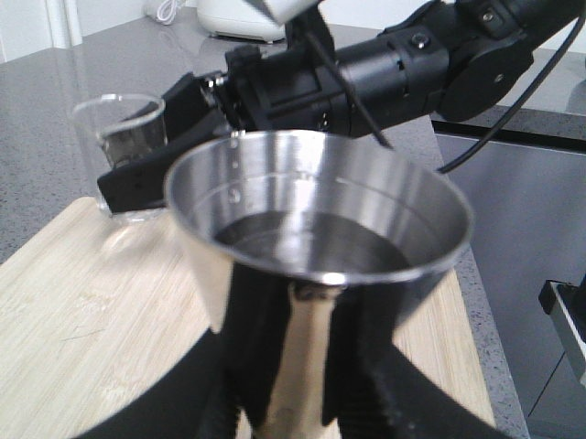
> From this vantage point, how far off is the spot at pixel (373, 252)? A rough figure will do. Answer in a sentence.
The spot at pixel (373, 252) lies at roughly 10cm from the camera.
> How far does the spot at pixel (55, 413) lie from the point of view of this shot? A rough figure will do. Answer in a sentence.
The distance between the lens and the spot at pixel (55, 413) is 19cm.
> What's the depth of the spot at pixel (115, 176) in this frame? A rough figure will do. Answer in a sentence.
From the lens, the spot at pixel (115, 176) is about 23cm away.
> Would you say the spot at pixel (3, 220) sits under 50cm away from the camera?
yep
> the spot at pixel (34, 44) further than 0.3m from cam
yep
